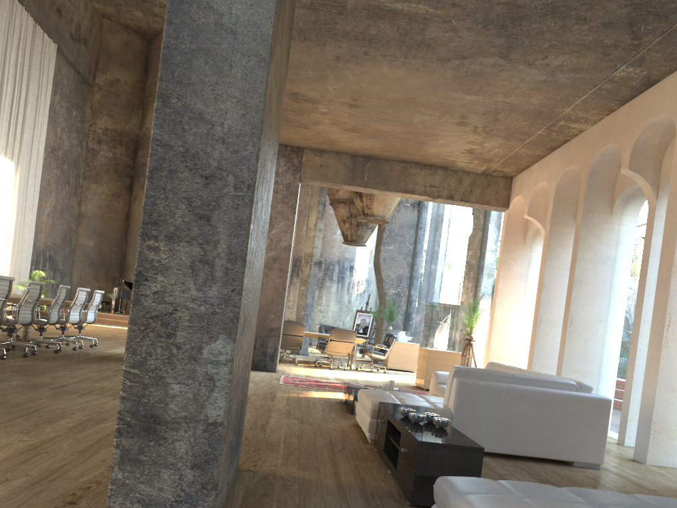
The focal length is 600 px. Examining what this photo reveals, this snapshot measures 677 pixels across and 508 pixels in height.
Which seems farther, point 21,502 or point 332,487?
point 332,487

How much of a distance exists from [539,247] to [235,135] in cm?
2805

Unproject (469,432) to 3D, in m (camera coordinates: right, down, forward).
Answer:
(1.09, 1.47, 4.79)

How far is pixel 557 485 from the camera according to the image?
4.06 m

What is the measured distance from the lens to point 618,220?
7.71 m

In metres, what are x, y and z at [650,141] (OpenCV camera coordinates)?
(3.41, -1.21, 6.72)

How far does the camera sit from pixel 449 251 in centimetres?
4062

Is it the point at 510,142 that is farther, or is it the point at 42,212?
the point at 42,212

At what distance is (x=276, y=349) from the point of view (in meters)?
10.0

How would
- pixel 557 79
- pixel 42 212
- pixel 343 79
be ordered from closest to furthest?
pixel 557 79
pixel 343 79
pixel 42 212

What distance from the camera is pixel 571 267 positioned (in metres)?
7.72

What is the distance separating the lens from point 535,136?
850 cm

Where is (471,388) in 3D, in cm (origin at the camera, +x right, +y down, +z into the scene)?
(110, 111, 483)

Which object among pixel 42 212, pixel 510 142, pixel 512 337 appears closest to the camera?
pixel 510 142

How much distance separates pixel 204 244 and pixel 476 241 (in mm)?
13018

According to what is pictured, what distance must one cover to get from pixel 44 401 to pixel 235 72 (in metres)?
3.62

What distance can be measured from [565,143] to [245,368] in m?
6.93

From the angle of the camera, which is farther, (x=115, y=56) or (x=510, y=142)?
(x=115, y=56)

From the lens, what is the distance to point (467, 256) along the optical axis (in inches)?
591

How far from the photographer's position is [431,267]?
92.0 ft

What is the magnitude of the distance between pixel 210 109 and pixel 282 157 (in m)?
7.92

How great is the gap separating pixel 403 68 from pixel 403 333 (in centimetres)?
2144

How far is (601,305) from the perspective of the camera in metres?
7.58
